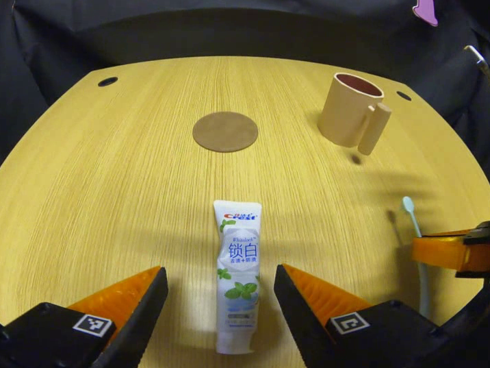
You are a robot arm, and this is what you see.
Q1. Dragging the beige cup to the right in the image: toward the centre or away from the centre?
(a) away from the centre
(b) toward the centre
A1. (a)

Q2. Which side edge of the frame is the beige cup closest to: right or left?
(a) left
(b) right
A2. (b)

